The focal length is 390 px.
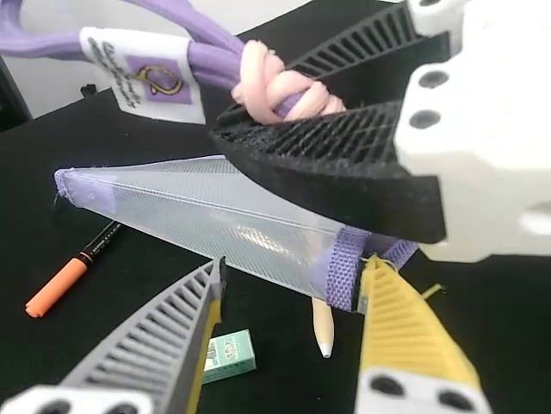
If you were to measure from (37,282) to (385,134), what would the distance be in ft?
0.877

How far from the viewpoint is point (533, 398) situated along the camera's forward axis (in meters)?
0.188

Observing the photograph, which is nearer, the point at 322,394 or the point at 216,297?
the point at 216,297

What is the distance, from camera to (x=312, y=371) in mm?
207

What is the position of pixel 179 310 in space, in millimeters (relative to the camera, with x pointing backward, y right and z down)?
(-99, -22, 27)

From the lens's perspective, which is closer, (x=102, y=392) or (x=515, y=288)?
(x=102, y=392)

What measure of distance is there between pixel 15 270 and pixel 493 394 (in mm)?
303

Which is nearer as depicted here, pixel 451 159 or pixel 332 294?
pixel 451 159

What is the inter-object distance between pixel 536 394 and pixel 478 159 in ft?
0.626

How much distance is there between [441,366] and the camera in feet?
0.254

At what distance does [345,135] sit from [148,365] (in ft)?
0.208

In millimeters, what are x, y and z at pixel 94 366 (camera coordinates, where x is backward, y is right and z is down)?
(-78, -34, 32)

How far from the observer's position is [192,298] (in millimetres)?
103

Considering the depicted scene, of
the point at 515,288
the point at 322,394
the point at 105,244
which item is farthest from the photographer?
the point at 105,244

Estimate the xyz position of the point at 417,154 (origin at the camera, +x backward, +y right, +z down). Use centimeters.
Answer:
(-6.6, 2.6, -0.8)

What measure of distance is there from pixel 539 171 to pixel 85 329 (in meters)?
0.245

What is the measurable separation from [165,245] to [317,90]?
20.0cm

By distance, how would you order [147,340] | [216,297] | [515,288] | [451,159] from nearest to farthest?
[451,159], [147,340], [216,297], [515,288]

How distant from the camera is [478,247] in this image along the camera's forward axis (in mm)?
73

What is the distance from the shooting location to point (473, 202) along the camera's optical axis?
66 millimetres

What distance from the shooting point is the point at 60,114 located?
0.446 m

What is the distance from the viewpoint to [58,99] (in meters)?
1.474

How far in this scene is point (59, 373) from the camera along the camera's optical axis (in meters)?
0.216
